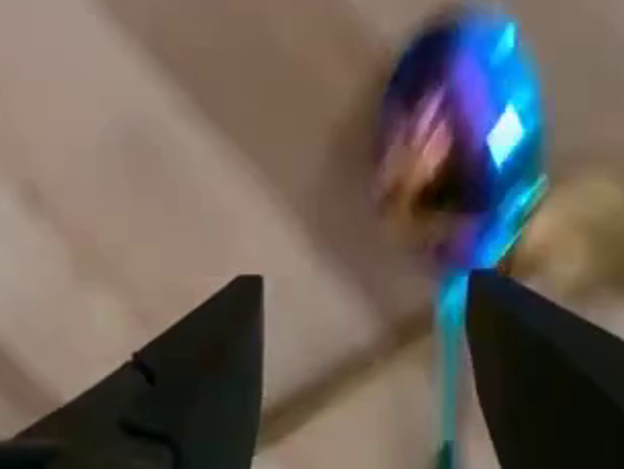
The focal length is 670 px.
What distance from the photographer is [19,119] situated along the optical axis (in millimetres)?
159

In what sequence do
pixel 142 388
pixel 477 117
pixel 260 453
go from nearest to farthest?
pixel 142 388, pixel 477 117, pixel 260 453

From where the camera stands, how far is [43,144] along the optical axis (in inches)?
6.33

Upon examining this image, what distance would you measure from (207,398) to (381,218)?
3.87 inches

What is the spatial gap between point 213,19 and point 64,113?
0.044m

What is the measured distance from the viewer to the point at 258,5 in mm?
142

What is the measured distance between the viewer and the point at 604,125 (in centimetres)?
14.6

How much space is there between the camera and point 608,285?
0.162m

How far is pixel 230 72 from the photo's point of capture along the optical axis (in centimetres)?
14.9

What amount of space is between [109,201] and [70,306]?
34mm

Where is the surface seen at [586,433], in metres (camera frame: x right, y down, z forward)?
(0.029, 0.021, 0.071)

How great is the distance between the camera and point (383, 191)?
0.479 ft

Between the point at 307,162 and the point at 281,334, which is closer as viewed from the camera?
the point at 307,162

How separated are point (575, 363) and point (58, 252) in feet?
0.452

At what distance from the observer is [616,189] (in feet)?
0.499

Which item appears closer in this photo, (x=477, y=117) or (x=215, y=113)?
(x=477, y=117)

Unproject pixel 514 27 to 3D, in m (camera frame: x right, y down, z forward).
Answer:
(0.043, -0.044, 0.139)
